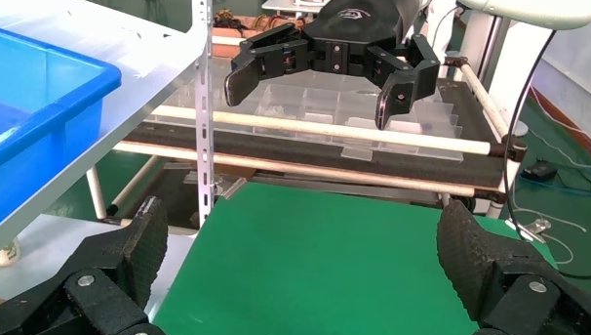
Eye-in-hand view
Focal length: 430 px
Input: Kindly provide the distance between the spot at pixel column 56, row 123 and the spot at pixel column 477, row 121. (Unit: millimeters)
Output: 1066 millimeters.
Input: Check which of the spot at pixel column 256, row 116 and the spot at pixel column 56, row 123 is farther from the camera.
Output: The spot at pixel column 256, row 116.
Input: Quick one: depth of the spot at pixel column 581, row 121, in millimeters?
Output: 3034 millimeters.
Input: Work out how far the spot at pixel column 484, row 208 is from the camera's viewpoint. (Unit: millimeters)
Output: 1116 millimeters.
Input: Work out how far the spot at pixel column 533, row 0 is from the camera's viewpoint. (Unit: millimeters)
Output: 544 millimeters.
